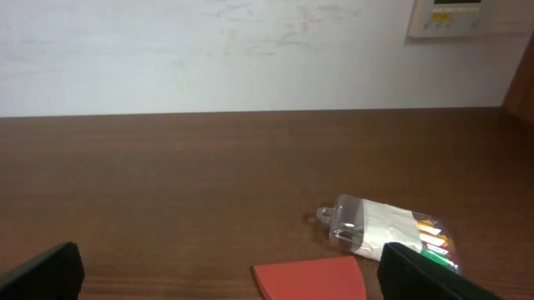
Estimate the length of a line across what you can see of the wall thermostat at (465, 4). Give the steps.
Physical size ≈ 13.8 cm
Opposite edges: (416, 4), (496, 4)
Size in pixels = 496 - 416 = 80 px
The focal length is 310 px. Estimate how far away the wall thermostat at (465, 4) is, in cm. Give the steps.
Depth = focal length · physical size / size in pixels = 310 · 13.8 / 80 = 53.5 cm
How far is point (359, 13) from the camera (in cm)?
54.7
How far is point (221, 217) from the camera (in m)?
0.363
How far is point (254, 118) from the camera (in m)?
0.603
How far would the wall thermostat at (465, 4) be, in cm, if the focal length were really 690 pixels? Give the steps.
Depth = focal length · physical size / size in pixels = 690 · 13.8 / 80 = 119.0 cm
